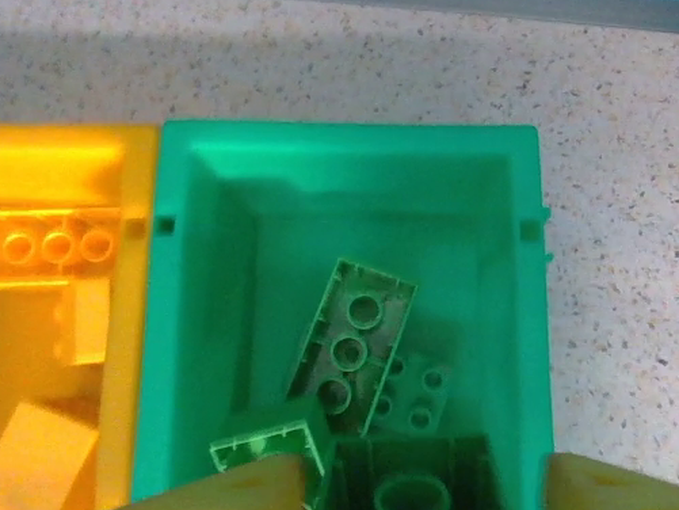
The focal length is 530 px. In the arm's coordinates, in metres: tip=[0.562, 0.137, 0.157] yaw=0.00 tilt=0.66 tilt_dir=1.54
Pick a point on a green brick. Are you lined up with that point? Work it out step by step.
Green brick: at (414, 506)
Spot straight below the gripper: (423, 480)
Offset right in the picture ≈ -0.002 m
Offset up in the picture ≈ -0.004 m
Picture right, in the arm's axes = (cos(yaw), sin(yaw)) = (cos(0.00), sin(0.00)) = (1.000, 0.000)
Picture up, in the arm's axes = (-sin(yaw), cos(yaw)) = (0.000, 1.000)
Move = offset right × picture right + offset up × picture up = -0.002 × (1.000, 0.000) + (-0.004) × (0.000, 1.000) = (-0.002, -0.004) m
New position = tip + move = (0.562, 0.137) + (-0.002, -0.004) = (0.560, 0.133) m
Distance to move = √((-0.002)² + (-0.004)²) = 0.004 m
Lined up (within 0.02 m)? 0.004 < 0.02, so yes
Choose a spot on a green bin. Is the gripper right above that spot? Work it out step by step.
Green bin: at (346, 143)
Spot straight below the gripper: (423, 480)
Offset right in the picture ≈ -0.022 m
Offset up in the picture ≈ 0.093 m
Picture right, in the arm's axes = (cos(yaw), sin(yaw)) = (cos(0.00), sin(0.00)) = (1.000, 0.000)
Picture up, in the arm's axes = (-sin(yaw), cos(yaw)) = (0.000, 1.000)
Move = offset right × picture right + offset up × picture up = -0.022 × (1.000, 0.000) + 0.093 × (0.000, 1.000) = (-0.022, 0.093) m
New position = tip + move = (0.562, 0.137) + (-0.022, 0.093) = (0.540, 0.230) m
Distance to move = √((-0.022)² + 0.093²) = 0.096 m
Lined up (within 0.02 m)? 0.096 ≥ 0.02, so no
